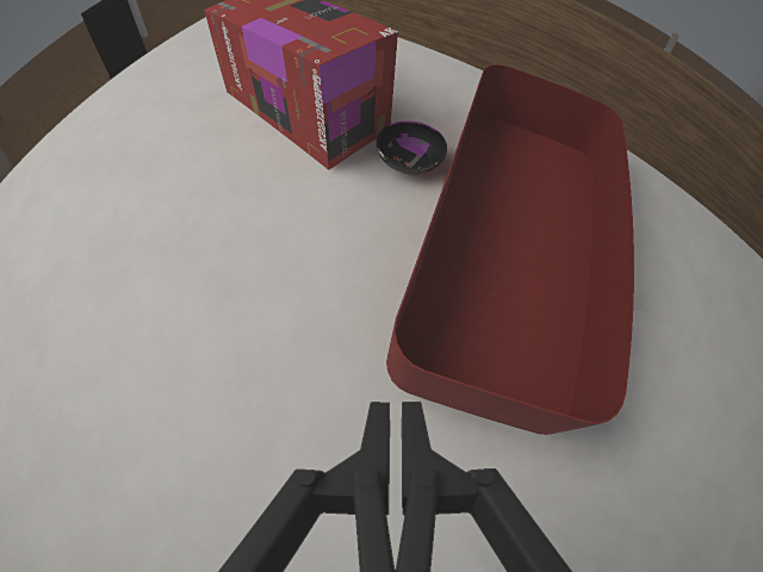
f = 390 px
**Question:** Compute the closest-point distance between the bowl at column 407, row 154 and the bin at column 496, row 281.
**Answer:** 1.2 cm

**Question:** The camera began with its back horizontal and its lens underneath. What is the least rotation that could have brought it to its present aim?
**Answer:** 25°

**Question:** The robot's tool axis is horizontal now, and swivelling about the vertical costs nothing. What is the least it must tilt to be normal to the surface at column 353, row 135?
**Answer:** 0°

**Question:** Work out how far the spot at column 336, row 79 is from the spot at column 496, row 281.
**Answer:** 25.4 cm

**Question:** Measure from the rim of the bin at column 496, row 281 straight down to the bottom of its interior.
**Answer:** 8.8 cm

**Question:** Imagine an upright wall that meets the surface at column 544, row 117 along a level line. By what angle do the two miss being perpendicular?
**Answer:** 90°

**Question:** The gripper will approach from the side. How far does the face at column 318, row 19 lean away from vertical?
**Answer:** 90°

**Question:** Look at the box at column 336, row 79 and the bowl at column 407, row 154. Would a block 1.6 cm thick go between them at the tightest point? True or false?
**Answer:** False

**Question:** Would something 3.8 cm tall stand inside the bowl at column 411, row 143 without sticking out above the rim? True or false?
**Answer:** False

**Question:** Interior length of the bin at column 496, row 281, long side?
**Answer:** 38.6 cm

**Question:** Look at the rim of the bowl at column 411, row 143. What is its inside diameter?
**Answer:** 7.7 cm

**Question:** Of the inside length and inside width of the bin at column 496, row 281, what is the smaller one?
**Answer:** 18.3 cm

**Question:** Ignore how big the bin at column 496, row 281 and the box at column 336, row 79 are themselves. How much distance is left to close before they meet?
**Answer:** 9.2 cm

